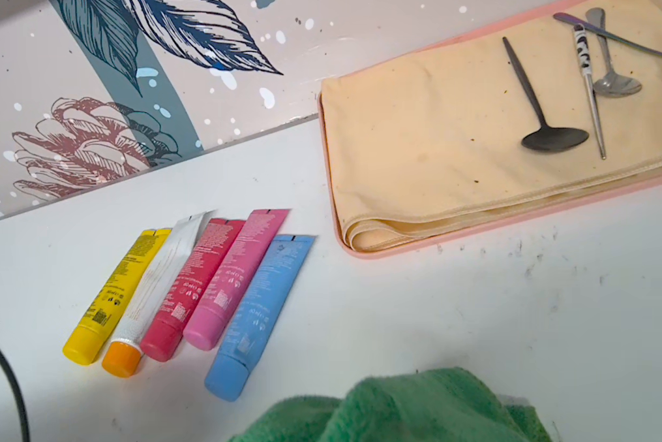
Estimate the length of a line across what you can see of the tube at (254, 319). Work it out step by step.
Physical size ≈ 14.3 cm
Endpoints: (219, 397), (292, 236)
Apparent size = sqrt((292 - 219)^2 + (397 - 236)^2) = 177 px
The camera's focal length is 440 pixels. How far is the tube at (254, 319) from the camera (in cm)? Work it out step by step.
Depth = focal length * physical size / apparent size = 440 * 14.3 / 177 = 35.5 cm
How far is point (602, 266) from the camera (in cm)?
30.6
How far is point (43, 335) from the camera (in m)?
0.46
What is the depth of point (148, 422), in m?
0.35
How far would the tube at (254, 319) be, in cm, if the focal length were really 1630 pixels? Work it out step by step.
Depth = focal length * physical size / apparent size = 1630 * 14.3 / 177 = 131.7 cm
